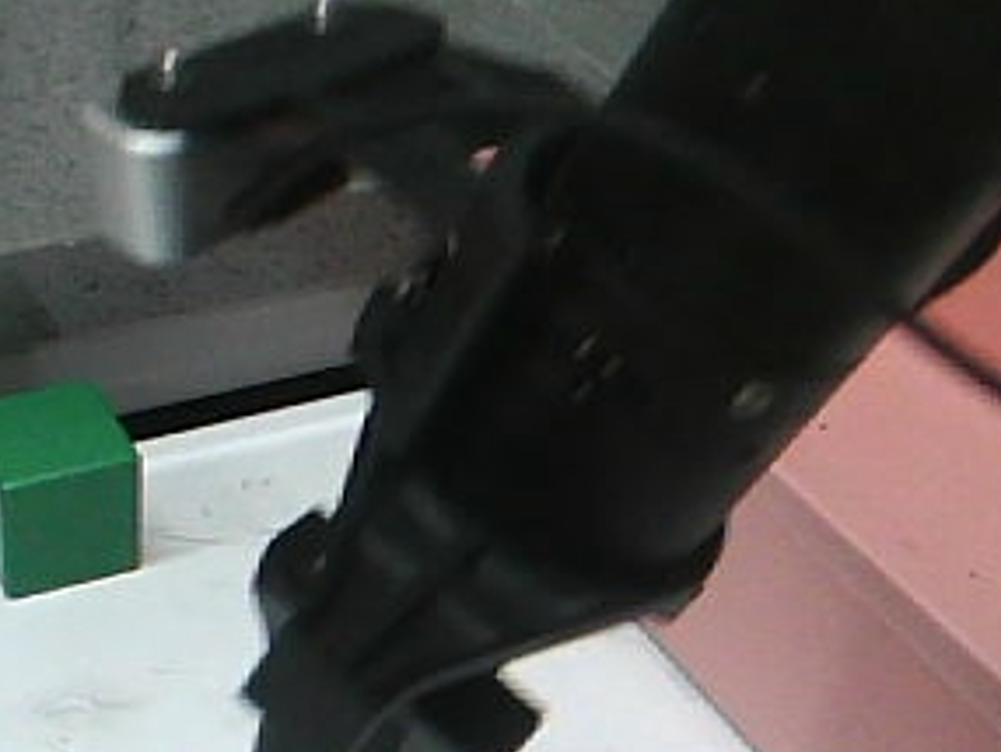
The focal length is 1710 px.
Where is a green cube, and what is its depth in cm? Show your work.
Location: (47, 449)
Endpoints: (33, 394), (72, 582)
Span in pixels = sqrt((72 - 33)^2 + (582 - 394)^2) = 192 px
Physical span ≈ 6.4 cm
Distance = focal length * physical span / span in pixels = 1710 * 6.4 / 192 = 57.0 cm
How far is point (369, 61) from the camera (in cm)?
28.6
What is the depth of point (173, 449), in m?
0.638
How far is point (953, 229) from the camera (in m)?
0.238
